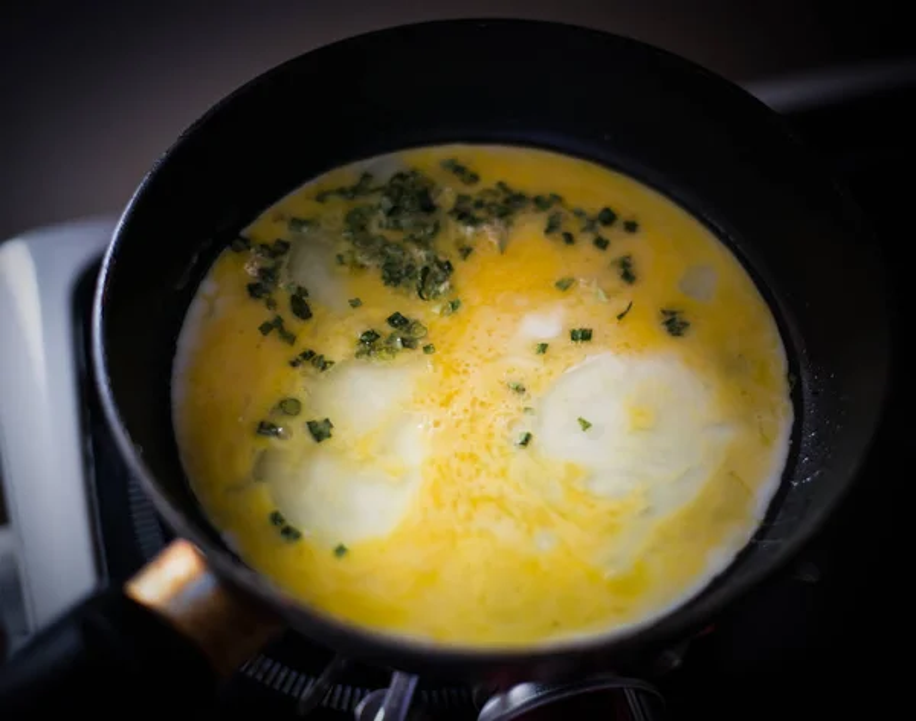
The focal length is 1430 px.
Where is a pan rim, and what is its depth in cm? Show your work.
Position in the image: (403, 642)
Edge pixels: (104, 257), (684, 630)
Size in pixels = sqrt((684 - 104)^2 + (630 - 257)^2) = 690 px
True size ≈ 20.0 cm
Distance = focal length * true size / size in pixels = 1430 * 20.0 / 690 = 41.4 cm
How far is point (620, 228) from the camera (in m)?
0.57
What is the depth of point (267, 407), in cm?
51.4
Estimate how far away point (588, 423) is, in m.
0.52
